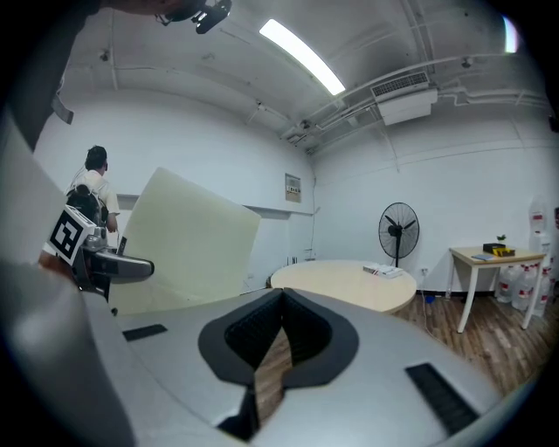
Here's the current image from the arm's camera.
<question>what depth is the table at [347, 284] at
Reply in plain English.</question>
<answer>That's 0.71 m.</answer>
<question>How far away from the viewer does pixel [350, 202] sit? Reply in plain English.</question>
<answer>Estimated at 2.35 m.</answer>
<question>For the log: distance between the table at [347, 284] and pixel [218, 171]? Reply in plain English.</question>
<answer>I get 1.93 m.</answer>
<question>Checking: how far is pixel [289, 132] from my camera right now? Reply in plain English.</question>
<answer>Approximately 2.24 m.</answer>
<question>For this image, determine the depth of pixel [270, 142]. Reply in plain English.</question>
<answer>Close to 2.28 m.</answer>
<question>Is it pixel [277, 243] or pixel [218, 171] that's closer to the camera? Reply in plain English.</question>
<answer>I'd say pixel [218, 171].</answer>
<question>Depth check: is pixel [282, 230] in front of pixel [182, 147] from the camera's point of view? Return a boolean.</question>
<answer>False</answer>
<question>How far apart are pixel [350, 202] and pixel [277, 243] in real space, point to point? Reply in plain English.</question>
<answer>They're about 1.60 m apart.</answer>
